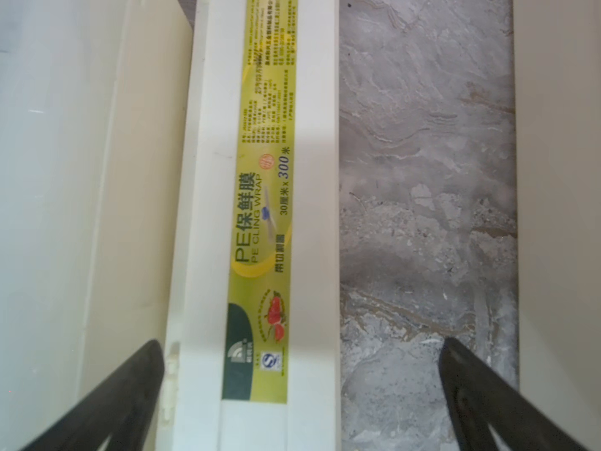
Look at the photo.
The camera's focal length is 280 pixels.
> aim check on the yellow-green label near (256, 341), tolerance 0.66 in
No.
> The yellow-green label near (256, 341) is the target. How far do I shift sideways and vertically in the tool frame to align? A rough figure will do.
1 in to the left / 1 in down.
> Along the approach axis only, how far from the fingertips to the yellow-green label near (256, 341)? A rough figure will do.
1 in.
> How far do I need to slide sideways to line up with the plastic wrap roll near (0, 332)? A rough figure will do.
5 in to the left.
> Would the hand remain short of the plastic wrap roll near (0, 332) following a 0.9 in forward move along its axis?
No.
